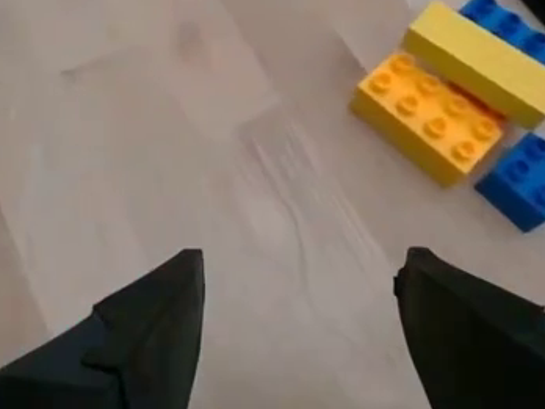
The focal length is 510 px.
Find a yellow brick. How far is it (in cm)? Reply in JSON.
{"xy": [520, 88], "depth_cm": 22.2}
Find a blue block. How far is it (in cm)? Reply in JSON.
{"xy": [530, 184], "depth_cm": 22.3}
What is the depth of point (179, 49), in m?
0.262
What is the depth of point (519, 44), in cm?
25.4
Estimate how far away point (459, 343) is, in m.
0.080
